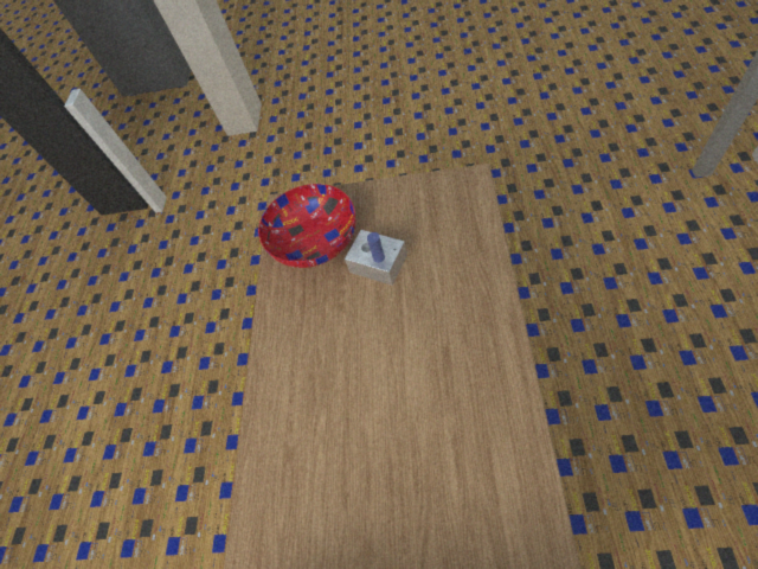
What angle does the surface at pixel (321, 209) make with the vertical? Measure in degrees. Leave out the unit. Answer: 55
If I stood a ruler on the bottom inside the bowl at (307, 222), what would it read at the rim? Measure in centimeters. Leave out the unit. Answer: 6
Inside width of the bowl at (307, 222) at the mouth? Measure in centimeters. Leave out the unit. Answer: 21
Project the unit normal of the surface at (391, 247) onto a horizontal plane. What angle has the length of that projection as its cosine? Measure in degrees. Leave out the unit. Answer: 90
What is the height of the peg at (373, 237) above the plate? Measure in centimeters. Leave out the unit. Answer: 7
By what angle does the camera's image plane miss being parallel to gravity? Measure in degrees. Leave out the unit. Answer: 57
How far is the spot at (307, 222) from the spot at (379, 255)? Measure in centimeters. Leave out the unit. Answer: 26
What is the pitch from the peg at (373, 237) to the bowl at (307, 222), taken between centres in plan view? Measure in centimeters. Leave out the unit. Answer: 19
